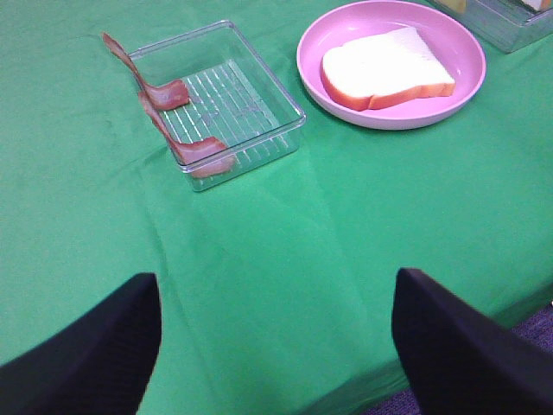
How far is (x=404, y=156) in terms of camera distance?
0.45 m

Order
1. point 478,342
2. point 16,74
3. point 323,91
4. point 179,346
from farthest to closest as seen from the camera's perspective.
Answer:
point 16,74, point 323,91, point 179,346, point 478,342

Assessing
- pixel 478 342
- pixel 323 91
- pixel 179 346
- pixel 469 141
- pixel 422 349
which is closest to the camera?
pixel 478 342

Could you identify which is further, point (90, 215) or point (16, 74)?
point (16, 74)

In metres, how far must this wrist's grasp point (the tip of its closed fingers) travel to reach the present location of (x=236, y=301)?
0.25

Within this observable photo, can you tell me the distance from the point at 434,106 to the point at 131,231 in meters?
0.34

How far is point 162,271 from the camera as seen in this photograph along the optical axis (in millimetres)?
381

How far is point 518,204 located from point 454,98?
0.14 m

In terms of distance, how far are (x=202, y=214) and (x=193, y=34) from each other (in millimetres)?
228

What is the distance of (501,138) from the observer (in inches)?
17.81

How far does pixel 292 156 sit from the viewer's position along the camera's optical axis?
17.74 inches

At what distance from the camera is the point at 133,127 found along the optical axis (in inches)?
19.12

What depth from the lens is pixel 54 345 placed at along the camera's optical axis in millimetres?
81

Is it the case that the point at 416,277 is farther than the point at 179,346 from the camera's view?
No

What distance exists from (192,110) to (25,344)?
0.28 m

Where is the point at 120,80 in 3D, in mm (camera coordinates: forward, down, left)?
(533, -134, 192)

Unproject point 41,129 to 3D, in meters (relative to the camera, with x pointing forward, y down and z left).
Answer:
(0.490, -0.068, 0.266)

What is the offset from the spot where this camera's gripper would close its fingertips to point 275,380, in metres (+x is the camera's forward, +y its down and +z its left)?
(0.205, 0.114, 0.000)

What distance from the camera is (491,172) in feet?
1.41

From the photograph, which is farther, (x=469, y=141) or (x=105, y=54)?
(x=105, y=54)

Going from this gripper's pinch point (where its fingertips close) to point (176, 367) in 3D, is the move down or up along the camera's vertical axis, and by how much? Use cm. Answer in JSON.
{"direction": "down", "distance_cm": 10.7}

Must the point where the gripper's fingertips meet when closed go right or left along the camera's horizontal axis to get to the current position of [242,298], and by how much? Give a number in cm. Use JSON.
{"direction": "left", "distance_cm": 2.8}

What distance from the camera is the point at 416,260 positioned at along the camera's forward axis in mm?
378

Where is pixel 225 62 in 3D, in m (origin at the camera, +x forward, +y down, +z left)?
(0.541, -0.159, 0.062)

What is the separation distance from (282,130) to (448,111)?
0.17 m

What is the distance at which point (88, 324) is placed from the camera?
0.289ft

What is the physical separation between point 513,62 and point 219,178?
0.38 meters
